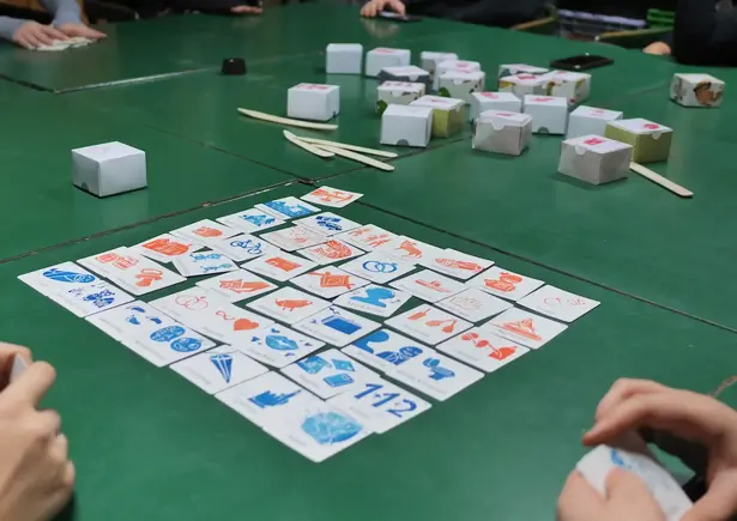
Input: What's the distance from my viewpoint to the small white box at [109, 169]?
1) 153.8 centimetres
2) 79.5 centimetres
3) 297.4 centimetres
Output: 1
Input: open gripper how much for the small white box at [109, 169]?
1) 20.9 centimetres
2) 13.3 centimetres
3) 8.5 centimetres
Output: 3
